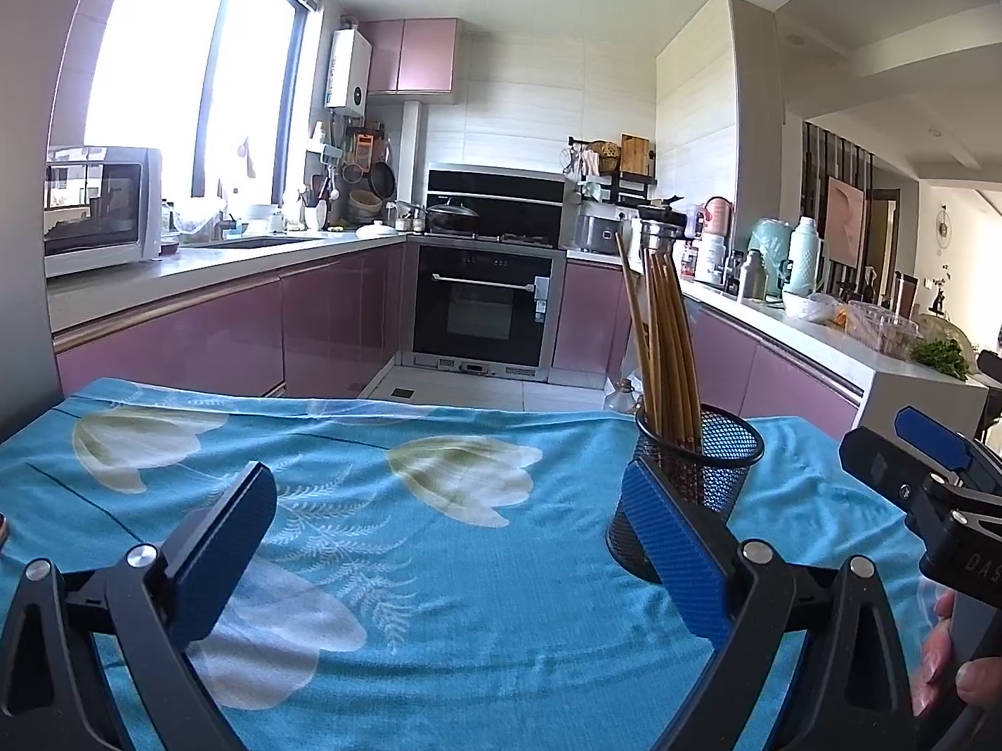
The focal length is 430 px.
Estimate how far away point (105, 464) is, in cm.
26.7
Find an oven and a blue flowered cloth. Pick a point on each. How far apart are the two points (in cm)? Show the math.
Oven: pixel (484, 310), depth ≈ 247.1 cm
Blue flowered cloth: pixel (433, 624), depth ≈ 19.6 cm
Difference in the image plane ≈ 39.2 cm
Depth difference = 247.1 − 19.6 = 227.5 cm
Distance = √(difference in the image plane² + depth difference²) = √(39.2² + 227.5²) = 230.9 cm
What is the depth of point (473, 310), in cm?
248.0
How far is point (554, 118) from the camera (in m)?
2.597
